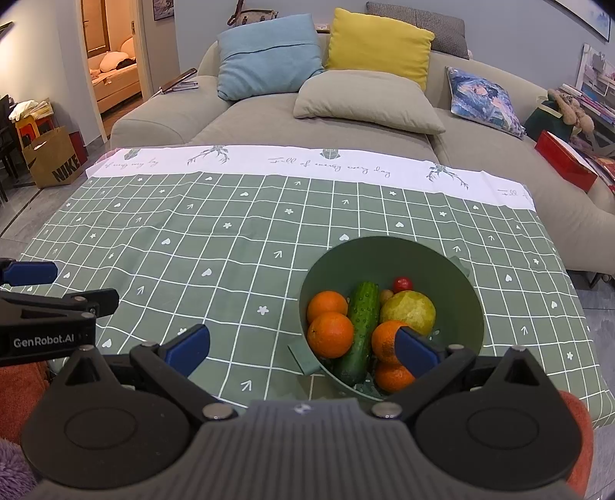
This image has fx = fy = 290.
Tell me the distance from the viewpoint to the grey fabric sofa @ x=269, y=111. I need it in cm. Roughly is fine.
Roughly 85 cm.
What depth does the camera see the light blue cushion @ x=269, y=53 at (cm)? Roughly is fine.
Approximately 94 cm.
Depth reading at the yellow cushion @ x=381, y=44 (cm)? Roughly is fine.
Estimated at 91 cm.
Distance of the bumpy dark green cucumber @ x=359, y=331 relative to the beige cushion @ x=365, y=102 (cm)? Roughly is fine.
Roughly 71 cm in a straight line.
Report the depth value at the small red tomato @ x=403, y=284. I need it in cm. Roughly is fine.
About 34 cm from the camera.
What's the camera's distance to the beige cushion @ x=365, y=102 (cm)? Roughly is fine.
It's 73 cm away.
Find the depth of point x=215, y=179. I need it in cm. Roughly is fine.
57 cm from the camera.
